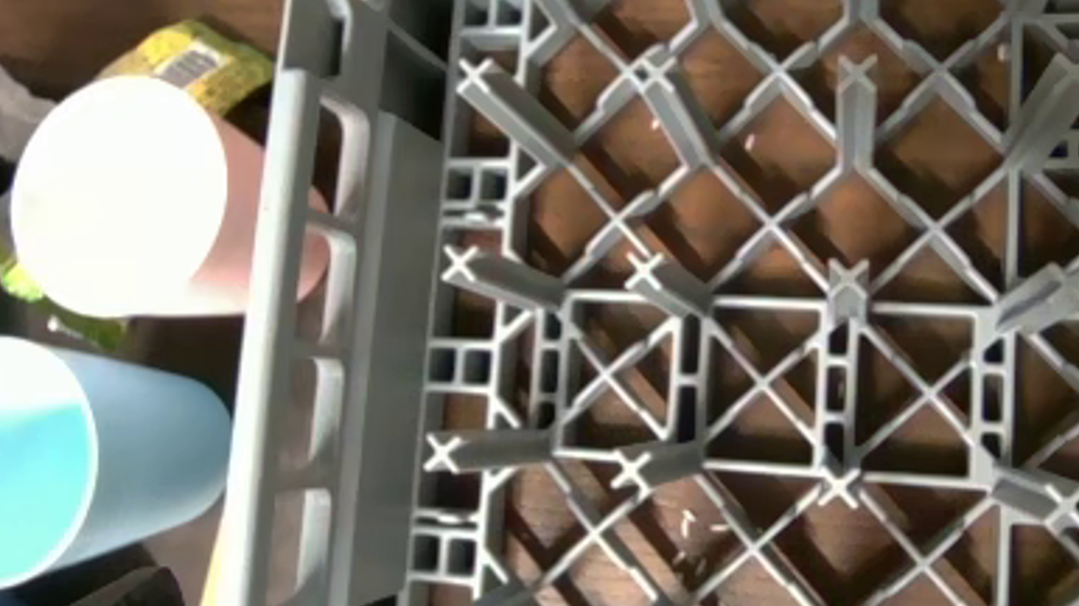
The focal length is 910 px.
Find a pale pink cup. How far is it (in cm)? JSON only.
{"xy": [144, 172], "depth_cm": 28.3}
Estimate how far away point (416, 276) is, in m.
0.32
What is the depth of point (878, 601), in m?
0.29
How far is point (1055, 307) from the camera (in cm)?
23.1
